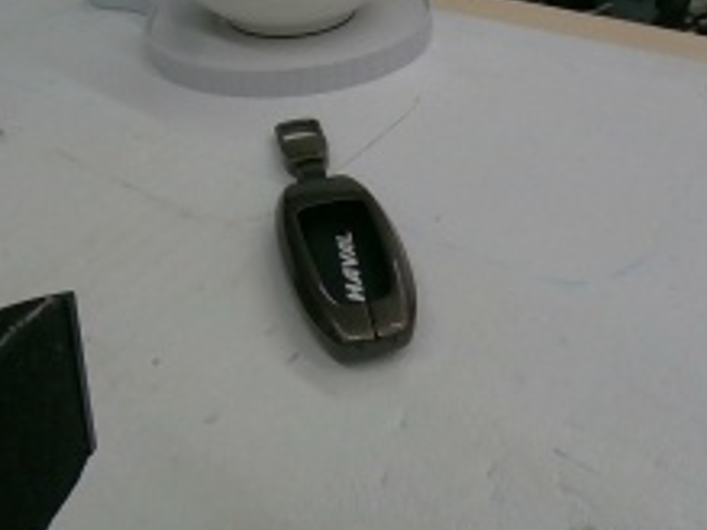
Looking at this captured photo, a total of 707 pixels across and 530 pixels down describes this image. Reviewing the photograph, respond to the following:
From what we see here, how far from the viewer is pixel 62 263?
10.35 inches

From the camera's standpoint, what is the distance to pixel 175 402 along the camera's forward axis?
0.21 metres

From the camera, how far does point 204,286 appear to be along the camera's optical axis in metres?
0.25

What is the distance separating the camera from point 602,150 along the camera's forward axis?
0.31 metres

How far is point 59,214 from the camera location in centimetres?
28.8

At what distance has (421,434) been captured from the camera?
197 mm

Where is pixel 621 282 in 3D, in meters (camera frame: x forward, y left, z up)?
(0.242, -0.092, -0.006)

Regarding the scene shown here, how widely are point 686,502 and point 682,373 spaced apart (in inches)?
1.79

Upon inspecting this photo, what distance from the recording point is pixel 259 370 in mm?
218

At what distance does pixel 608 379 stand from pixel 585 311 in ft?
0.10

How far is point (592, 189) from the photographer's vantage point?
288 millimetres

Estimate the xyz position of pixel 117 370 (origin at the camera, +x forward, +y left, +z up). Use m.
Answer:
(0.220, 0.075, -0.033)

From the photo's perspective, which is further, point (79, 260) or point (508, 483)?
point (79, 260)

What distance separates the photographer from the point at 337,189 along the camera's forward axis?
10.31 inches

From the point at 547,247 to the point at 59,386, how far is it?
20.5 cm

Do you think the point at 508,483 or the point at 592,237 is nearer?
the point at 508,483

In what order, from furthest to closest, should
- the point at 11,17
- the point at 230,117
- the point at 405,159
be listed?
the point at 11,17, the point at 230,117, the point at 405,159

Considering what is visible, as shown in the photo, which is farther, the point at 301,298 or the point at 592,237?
the point at 592,237

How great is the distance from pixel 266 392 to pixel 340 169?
0.13 m

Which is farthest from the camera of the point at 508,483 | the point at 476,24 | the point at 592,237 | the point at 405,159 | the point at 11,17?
the point at 11,17

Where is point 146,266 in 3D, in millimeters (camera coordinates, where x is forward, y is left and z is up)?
(260, 77, -1)

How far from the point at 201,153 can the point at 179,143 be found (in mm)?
16

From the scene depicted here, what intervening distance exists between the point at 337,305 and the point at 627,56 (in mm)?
255
